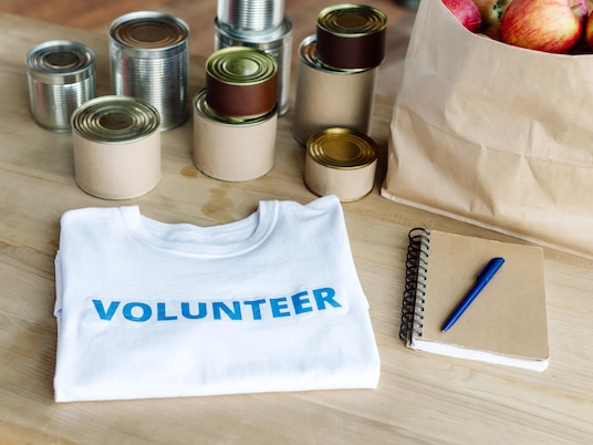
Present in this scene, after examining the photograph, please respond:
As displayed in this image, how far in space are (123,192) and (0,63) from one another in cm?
39

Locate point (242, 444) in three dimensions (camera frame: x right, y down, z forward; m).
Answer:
(-0.05, 0.20, 0.78)

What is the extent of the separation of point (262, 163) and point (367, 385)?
38 cm

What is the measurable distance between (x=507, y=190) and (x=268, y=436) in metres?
0.42

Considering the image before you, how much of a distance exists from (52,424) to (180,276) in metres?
0.21

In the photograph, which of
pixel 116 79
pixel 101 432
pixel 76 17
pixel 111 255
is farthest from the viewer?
pixel 76 17

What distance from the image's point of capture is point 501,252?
0.98 meters

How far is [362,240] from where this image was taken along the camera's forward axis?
1.02 metres

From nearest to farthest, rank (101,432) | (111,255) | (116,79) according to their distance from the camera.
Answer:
(101,432) → (111,255) → (116,79)

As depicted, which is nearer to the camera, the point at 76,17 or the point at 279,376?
the point at 279,376

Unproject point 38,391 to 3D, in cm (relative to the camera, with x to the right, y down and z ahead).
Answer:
(-25, 16, 81)

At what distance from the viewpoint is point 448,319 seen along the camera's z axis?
89 cm

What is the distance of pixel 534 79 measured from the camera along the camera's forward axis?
905 millimetres

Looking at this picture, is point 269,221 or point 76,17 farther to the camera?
point 76,17

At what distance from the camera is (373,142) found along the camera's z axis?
1.10 m

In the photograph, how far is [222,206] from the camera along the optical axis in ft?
3.49

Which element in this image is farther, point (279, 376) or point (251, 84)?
point (251, 84)

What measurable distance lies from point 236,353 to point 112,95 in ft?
1.51

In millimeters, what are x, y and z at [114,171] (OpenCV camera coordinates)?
(-221, -63, 1024)

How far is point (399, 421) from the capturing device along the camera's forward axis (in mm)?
810

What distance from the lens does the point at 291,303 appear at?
0.89 meters

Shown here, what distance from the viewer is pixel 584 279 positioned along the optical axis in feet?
3.27

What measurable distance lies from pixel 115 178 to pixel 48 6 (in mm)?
1715
